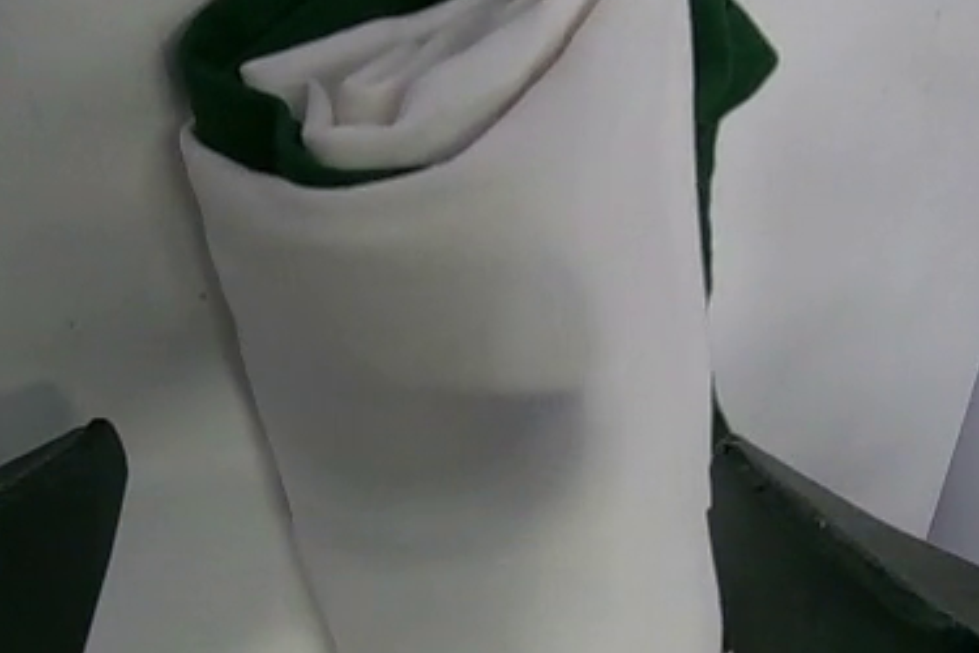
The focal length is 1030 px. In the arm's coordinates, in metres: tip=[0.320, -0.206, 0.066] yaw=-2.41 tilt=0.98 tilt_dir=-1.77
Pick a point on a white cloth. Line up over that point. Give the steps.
White cloth: pixel (471, 330)
Where the gripper would land: (184, 360)
Offset right in the image ≈ 0.023 m
Offset up in the image ≈ 0.011 m
Image right, in the arm's axes = (cos(yaw), sin(yaw)) = (cos(-2.41), sin(-2.41)) = (-0.744, -0.668)
Image up, in the arm's axes = (-sin(yaw), cos(yaw)) = (0.668, -0.744)
Move = offset right × image right + offset up × image up = 0.023 × (-0.744, -0.668) + 0.011 × (0.668, -0.744) = (-0.010, -0.024) m
Target = tip + move = (0.320, -0.206) + (-0.010, -0.024) = (0.310, -0.230) m
Distance to move = √((-0.010)² + (-0.024)²) = 0.026 m
Lined up before moving (within 0.02 m)? 0.026 ≥ 0.02, so no
